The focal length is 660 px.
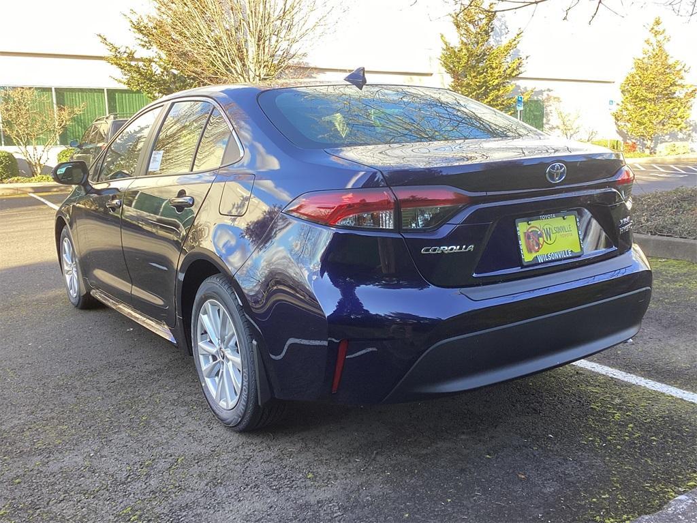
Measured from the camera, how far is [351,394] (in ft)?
8.16

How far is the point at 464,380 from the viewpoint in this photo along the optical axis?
2.50m

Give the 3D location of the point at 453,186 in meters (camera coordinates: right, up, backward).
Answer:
(0.39, 0.28, -2.44)

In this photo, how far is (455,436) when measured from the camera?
293 cm

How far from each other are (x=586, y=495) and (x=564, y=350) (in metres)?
0.59

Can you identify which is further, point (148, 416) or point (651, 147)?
point (651, 147)

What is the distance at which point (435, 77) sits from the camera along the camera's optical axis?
2670 cm

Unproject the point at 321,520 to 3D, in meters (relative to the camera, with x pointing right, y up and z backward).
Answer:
(-0.10, -0.91, -2.32)

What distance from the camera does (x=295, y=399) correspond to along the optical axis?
8.66 feet

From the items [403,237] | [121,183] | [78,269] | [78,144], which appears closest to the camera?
[403,237]

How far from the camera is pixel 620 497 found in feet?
7.80

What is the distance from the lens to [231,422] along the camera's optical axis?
2998 mm

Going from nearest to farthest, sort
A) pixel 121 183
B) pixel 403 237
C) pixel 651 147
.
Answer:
pixel 403 237, pixel 121 183, pixel 651 147

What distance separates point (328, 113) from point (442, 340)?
1.32m

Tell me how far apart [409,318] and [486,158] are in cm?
73

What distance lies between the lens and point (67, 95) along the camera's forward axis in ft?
66.5

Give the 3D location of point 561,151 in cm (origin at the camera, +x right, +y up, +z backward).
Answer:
(90, 47, -279)

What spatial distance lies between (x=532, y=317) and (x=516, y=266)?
0.21 meters

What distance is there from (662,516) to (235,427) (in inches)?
69.1

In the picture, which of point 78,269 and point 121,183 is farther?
point 78,269

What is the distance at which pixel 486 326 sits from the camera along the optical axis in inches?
97.0

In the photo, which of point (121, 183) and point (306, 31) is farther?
point (306, 31)

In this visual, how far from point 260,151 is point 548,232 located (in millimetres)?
1258
